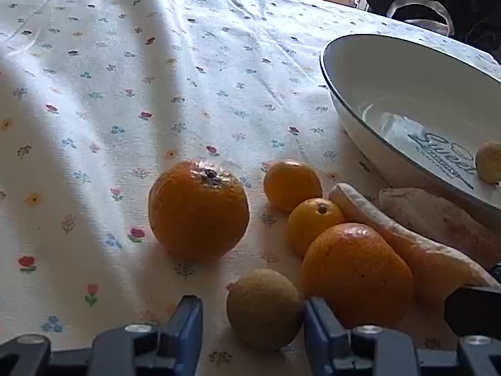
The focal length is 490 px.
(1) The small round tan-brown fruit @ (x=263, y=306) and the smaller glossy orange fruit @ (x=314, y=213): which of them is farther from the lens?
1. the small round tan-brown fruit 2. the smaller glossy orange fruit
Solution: 2. the smaller glossy orange fruit
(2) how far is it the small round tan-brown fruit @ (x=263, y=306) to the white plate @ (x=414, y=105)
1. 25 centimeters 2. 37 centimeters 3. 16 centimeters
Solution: 1. 25 centimeters
